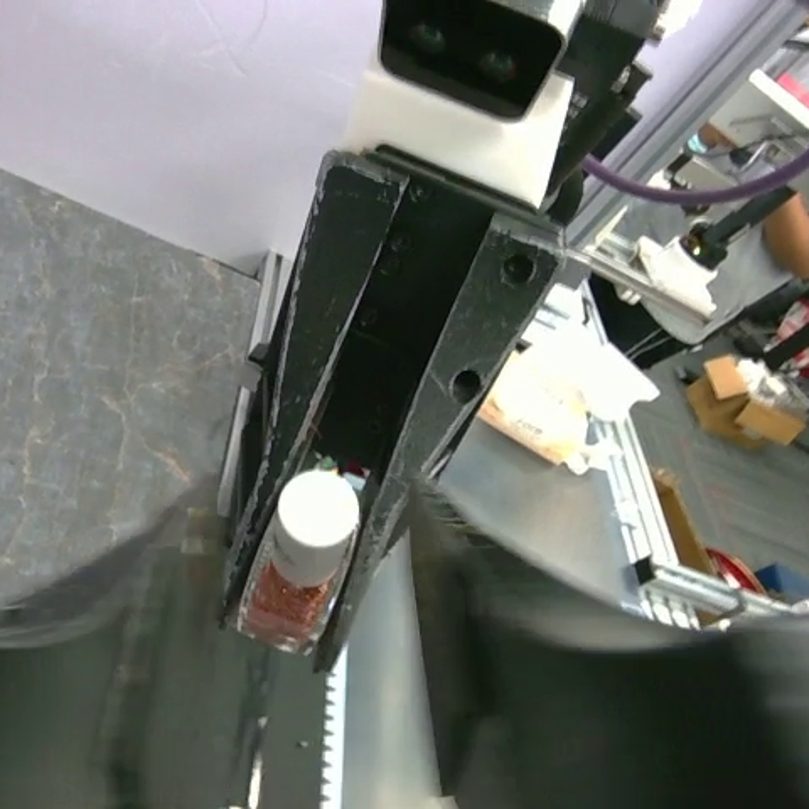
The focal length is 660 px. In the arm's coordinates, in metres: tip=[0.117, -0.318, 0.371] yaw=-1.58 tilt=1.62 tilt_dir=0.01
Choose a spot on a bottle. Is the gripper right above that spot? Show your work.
Bottle: pixel (299, 565)
Where the gripper would land: (267, 548)
Error right in the picture ≈ -0.004 m
Error up in the picture ≈ -0.021 m
Picture right, in the arm's axes = (cos(yaw), sin(yaw)) = (cos(-1.58), sin(-1.58)) = (-0.009, -1.000)
Picture up, in the arm's axes = (-sin(yaw), cos(yaw)) = (1.000, -0.009)
Move = error right × picture right + error up × picture up = -0.004 × (-0.009, -1.000) + (-0.021) × (1.000, -0.009) = (-0.021, 0.004) m
Goal = tip + move = (0.117, -0.318) + (-0.021, 0.004) = (0.096, -0.314) m
Length of the move = √((-0.021)² + 0.004²) = 0.021 m
Lined up (within 0.02 m)? 0.021 ≥ 0.02, so no
